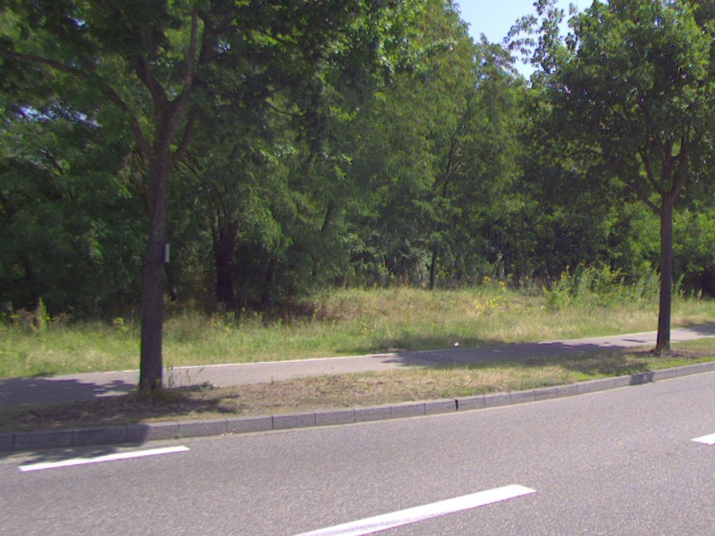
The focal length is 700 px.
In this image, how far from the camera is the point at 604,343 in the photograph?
1624 cm

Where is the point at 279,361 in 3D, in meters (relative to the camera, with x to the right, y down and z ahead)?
(-1.31, 1.58, 12.62)

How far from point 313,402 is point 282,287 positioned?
1176cm

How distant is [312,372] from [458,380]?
8.24ft

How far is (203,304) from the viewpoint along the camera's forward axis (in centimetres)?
2010

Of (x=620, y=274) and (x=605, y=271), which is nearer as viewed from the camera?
(x=605, y=271)

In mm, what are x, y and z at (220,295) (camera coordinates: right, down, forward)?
(-3837, 787, 21222)

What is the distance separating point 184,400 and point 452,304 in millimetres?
15131

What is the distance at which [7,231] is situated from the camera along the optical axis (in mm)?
16855

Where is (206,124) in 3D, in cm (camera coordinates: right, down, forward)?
(-197, -185, 998)

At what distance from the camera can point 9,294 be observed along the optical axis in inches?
712

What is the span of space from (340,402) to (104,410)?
2.64m

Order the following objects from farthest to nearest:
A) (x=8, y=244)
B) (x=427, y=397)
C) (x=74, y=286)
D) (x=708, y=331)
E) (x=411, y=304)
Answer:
(x=411, y=304)
(x=708, y=331)
(x=74, y=286)
(x=8, y=244)
(x=427, y=397)

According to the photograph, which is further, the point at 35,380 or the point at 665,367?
the point at 665,367

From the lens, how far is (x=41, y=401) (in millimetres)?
9601

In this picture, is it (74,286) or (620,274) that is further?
(620,274)

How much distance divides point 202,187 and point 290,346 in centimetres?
622

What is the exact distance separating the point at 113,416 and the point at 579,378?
22.3 ft

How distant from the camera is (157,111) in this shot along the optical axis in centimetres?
883

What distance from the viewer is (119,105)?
8416 millimetres

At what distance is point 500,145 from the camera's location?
26337mm

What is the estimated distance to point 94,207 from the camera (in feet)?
58.1

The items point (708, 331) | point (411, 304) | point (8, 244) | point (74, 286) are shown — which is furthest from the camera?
point (411, 304)
